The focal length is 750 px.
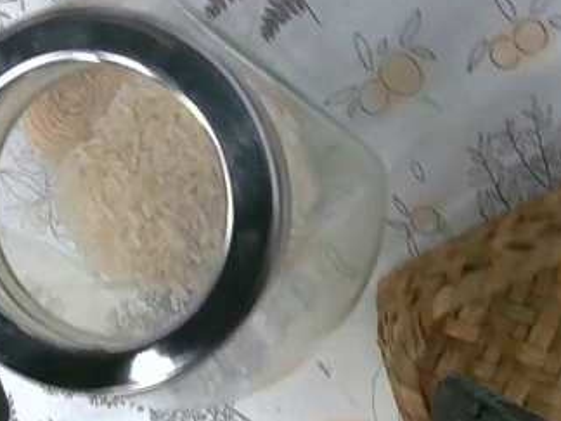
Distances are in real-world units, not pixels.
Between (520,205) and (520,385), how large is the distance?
0.06m

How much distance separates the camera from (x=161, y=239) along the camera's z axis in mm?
236

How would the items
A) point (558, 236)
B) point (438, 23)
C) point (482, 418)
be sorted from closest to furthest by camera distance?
point (482, 418), point (558, 236), point (438, 23)

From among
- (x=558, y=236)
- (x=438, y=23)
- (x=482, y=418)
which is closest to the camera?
(x=482, y=418)

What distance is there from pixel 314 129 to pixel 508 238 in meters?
0.07

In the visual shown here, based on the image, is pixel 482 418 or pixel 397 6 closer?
pixel 482 418

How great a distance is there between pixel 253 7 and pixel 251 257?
0.12 meters

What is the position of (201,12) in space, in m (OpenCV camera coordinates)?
(-0.024, -0.059, 0.232)

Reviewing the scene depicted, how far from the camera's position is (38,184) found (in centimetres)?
23.9

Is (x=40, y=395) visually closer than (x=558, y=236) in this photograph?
No

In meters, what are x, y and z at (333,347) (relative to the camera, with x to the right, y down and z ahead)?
(0.016, 0.043, 0.232)

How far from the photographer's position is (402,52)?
22.6 centimetres

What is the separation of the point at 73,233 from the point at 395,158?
103 millimetres

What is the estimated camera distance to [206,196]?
0.765ft

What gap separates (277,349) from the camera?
9.18 inches

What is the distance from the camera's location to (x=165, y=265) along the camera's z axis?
9.28 inches

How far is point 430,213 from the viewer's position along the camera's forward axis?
227mm

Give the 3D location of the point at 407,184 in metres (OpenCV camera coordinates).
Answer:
(0.037, -0.007, 0.228)

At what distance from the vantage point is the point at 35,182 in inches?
9.41

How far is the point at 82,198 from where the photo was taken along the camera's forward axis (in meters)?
0.24

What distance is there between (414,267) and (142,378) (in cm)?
10.3

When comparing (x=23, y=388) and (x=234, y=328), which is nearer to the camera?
(x=234, y=328)
